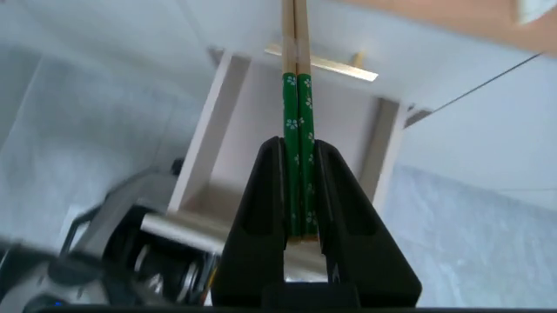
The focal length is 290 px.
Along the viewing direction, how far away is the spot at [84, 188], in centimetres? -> 100.4
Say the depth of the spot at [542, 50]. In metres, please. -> 0.242
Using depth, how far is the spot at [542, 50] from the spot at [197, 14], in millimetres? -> 353
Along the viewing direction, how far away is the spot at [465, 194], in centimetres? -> 92.5
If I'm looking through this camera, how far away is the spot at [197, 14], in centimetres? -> 35.2
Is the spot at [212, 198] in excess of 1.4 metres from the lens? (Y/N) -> N
